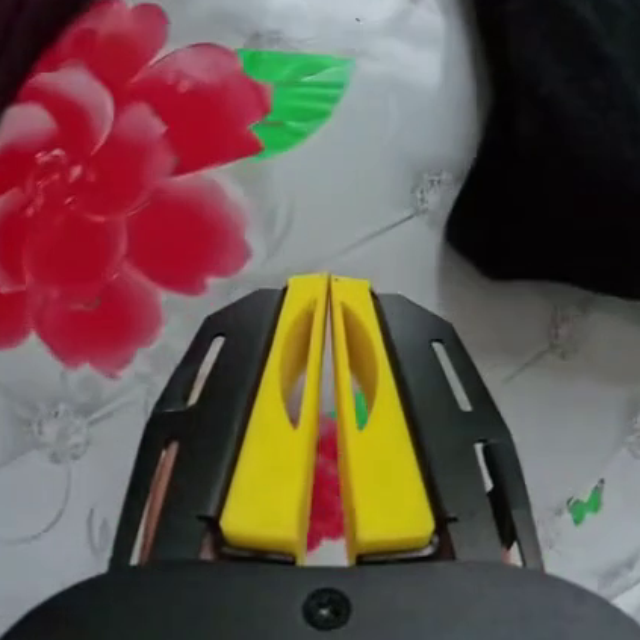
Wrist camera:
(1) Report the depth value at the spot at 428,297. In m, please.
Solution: around 0.203 m
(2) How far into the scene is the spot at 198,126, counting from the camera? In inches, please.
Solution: around 7.1 in
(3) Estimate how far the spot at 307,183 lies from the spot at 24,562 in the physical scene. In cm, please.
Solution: around 24.0 cm
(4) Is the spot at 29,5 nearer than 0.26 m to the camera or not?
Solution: yep
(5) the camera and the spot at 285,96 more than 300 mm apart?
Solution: nope
